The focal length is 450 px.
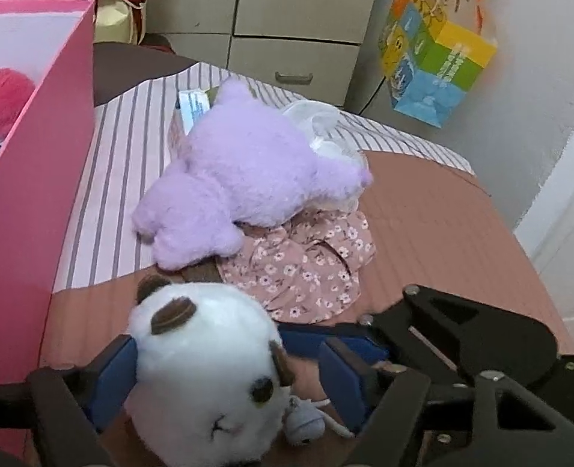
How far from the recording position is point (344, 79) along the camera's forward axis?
1.152 metres

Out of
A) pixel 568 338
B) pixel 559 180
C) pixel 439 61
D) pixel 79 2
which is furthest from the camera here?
pixel 439 61

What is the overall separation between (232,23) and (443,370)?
3.136 ft

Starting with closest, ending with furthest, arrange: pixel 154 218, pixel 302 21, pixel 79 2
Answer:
pixel 154 218 < pixel 79 2 < pixel 302 21

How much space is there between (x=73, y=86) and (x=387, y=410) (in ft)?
0.788

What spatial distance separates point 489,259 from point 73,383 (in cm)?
32.6

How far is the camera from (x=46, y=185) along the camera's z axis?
191 mm

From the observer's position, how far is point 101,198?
10.84 inches

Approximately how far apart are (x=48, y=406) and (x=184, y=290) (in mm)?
86

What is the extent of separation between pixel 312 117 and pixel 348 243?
0.087 m

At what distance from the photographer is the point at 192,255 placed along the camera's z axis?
22.7cm

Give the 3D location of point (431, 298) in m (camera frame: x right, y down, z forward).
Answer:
(0.067, 0.029, 0.199)

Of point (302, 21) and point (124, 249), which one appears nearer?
point (124, 249)

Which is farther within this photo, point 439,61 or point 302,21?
point 302,21

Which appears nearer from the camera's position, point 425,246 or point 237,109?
point 237,109

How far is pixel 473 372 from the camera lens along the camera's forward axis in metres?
0.153

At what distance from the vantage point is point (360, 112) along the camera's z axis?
1.194 m

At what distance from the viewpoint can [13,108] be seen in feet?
0.844

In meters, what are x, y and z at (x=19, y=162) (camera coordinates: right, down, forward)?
(-0.100, -0.028, 0.146)

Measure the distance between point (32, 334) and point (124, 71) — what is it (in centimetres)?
33.1

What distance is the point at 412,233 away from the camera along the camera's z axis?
32.9 cm

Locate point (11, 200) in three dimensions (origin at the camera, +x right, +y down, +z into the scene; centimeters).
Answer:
(-10.0, -1.3, 14.1)

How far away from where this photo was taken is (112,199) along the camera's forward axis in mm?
276
